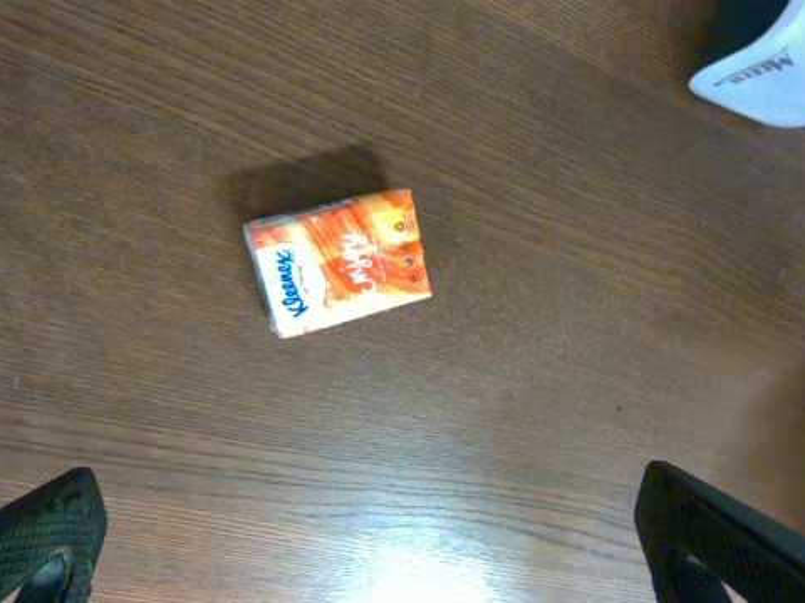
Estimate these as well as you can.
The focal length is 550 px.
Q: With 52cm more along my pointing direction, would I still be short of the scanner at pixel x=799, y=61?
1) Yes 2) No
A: 2
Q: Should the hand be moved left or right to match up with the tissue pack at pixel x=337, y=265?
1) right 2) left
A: 2
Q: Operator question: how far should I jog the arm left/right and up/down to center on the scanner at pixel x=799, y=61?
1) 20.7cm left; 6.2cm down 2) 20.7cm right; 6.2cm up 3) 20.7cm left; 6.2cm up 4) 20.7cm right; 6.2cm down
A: 2
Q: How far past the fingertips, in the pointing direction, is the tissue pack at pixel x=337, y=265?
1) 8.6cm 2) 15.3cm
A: 2
